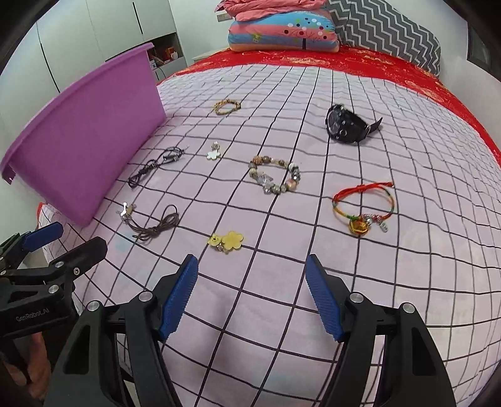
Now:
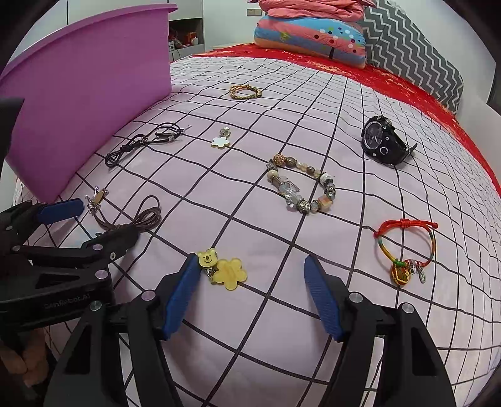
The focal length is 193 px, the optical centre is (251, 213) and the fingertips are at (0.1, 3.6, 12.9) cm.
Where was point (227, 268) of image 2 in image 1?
[229, 239]
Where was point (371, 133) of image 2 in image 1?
[332, 120]
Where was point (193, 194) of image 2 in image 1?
[199, 196]
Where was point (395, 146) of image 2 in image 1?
[351, 127]
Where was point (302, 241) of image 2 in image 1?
[275, 211]
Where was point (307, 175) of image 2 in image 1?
[279, 167]
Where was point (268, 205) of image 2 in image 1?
[251, 192]
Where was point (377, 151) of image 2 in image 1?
[339, 134]
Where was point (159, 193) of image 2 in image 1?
[176, 200]
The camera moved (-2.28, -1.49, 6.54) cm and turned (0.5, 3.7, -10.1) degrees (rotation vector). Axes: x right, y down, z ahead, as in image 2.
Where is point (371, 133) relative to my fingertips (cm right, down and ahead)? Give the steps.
Same point in image 1: (332, 120)
Lens distortion: too large to triangulate
Estimated depth ~ 19.3 cm
Right of the camera ~ 15.1 cm
Down from the camera ~ -10.1 cm
Offset = (right, down, depth) - fingertips = (15.1, -10.1, 19.3) - (0.1, 3.6, 12.9) = (15.0, -13.7, 6.4) cm
Between the fingers? no
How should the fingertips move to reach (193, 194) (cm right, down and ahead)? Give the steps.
Same point in image 1: (199, 196)
Lens distortion: small
Without the rotation = (199, 196) rotated by (-0.5, -3.7, 10.1) degrees = (189, 187)
Shift in y = 187 - 194 = -7 px, too small to triangulate
Estimated depth ~ 15.1 cm
Right of the camera ~ -4.8 cm
Down from the camera ~ -1.5 cm
Offset = (right, down, depth) - fingertips = (-4.8, -1.5, 15.1) - (0.1, 3.6, 12.9) = (-4.9, -5.1, 2.2) cm
Between the fingers? no
